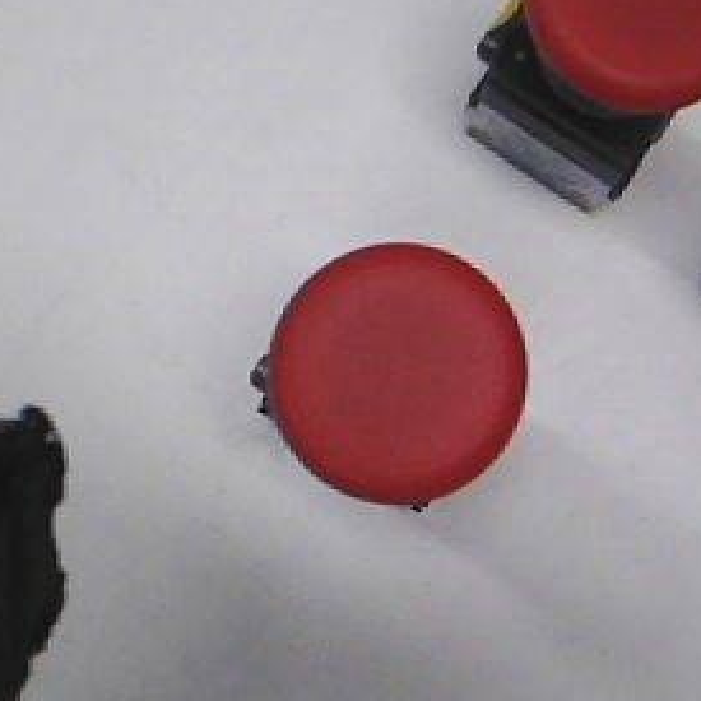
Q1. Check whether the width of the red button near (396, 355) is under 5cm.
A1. Yes

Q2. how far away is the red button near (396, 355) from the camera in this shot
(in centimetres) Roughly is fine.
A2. 18cm

